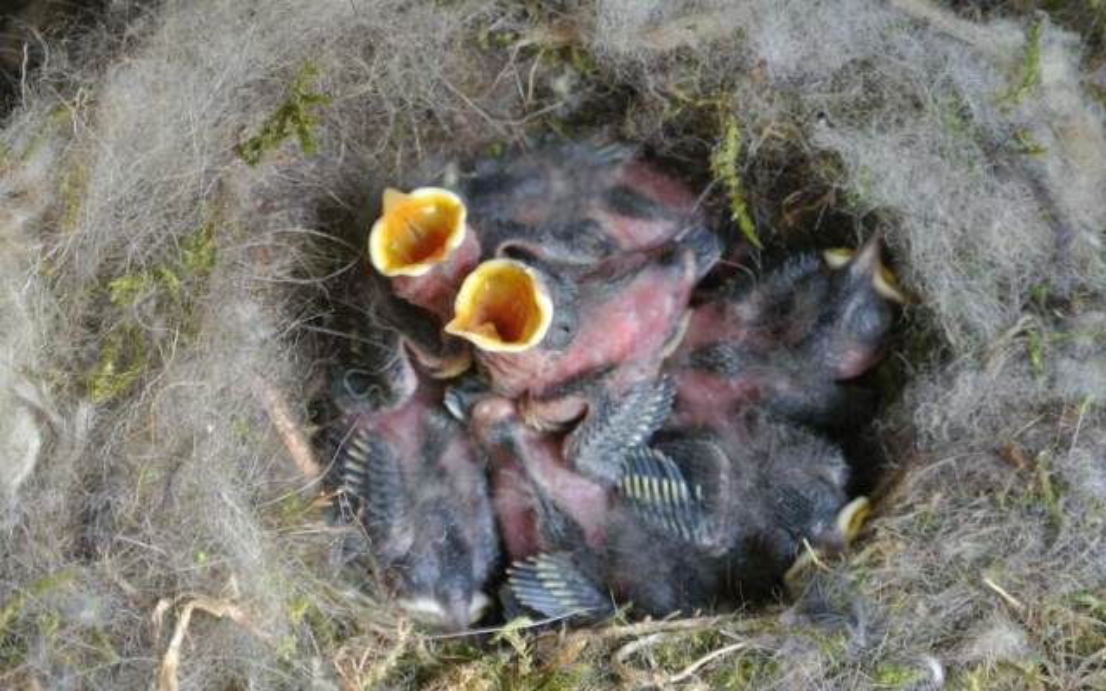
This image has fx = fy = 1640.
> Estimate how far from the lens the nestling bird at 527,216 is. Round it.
21 cm
